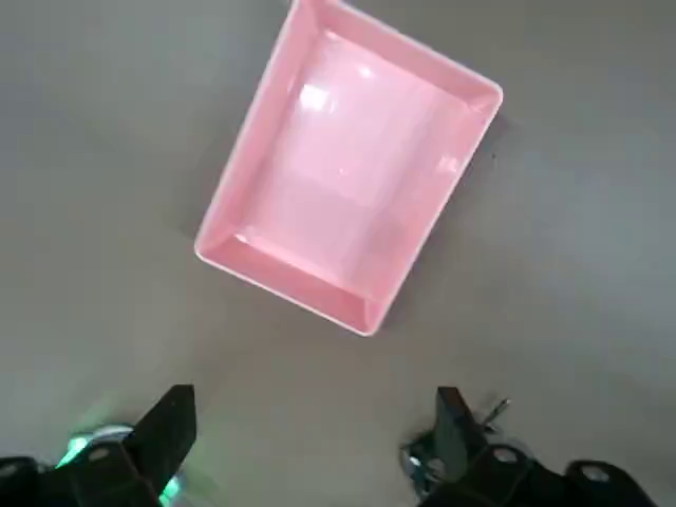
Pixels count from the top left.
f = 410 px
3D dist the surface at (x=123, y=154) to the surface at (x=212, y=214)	17.2 centimeters.
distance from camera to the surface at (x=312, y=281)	56.9 centimeters.
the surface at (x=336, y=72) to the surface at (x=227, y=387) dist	49.2 centimeters.
